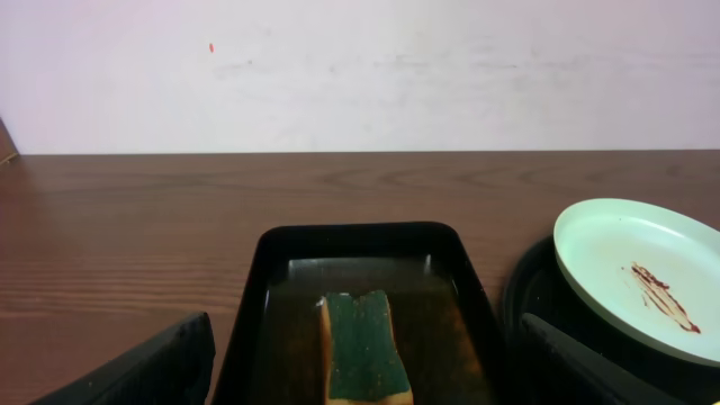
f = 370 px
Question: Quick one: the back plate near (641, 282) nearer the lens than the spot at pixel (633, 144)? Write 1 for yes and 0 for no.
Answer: 1

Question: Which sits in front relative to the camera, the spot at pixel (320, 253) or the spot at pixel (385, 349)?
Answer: The spot at pixel (385, 349)

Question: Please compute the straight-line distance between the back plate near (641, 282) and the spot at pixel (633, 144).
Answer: About 39.6 cm

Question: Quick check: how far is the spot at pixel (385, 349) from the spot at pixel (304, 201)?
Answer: About 26.1 cm

